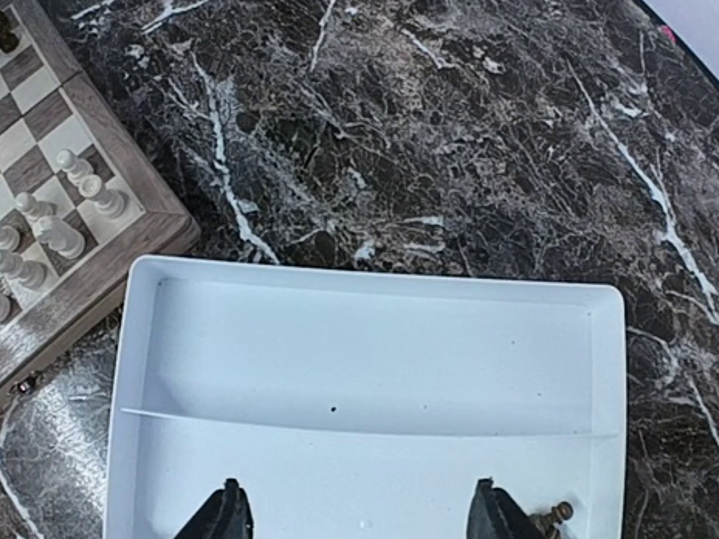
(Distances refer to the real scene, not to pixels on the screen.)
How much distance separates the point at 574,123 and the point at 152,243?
28.2 centimetres

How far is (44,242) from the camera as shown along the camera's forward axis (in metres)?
0.271

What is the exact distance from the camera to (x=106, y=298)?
27.1 centimetres

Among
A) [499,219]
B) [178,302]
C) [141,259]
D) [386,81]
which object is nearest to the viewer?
[141,259]

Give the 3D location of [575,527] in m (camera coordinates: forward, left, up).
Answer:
(0.262, -0.123, -0.148)

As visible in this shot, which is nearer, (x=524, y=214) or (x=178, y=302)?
(x=178, y=302)

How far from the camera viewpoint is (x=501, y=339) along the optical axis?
0.961 feet

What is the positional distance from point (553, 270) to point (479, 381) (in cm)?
8.3

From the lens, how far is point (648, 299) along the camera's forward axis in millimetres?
305

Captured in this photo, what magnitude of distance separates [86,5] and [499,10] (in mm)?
329

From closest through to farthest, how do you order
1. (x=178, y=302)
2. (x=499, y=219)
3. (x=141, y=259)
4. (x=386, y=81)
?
(x=141, y=259) → (x=178, y=302) → (x=499, y=219) → (x=386, y=81)

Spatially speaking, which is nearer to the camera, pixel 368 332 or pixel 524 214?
pixel 368 332

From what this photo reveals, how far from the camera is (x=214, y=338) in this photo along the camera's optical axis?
0.286m

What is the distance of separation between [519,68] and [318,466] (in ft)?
0.957

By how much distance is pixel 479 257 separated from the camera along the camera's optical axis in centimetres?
30.8

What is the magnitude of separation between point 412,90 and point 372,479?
24.2cm

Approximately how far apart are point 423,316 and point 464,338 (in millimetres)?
26

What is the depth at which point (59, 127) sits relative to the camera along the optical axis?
29.2 cm

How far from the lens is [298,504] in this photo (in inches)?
10.42

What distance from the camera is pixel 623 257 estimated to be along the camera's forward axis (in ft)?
1.023

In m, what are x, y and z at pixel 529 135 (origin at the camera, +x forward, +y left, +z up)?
(0.332, -0.113, 0.088)

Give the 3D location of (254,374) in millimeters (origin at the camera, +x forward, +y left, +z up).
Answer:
(283, 57, -57)

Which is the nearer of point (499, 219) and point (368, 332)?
point (368, 332)
